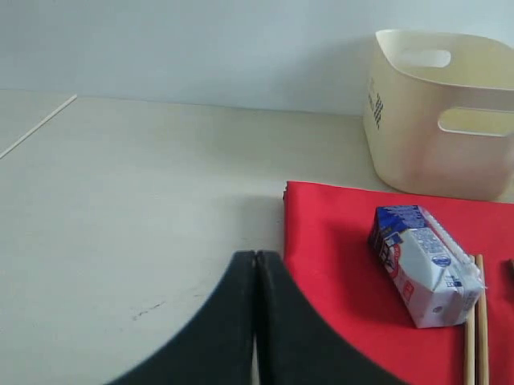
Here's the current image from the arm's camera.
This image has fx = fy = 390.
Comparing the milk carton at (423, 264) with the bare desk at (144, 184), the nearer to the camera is the milk carton.
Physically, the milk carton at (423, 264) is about eleven centimetres in length.
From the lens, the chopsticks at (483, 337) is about thirty-one centimetres away.
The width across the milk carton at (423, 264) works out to six centimetres.
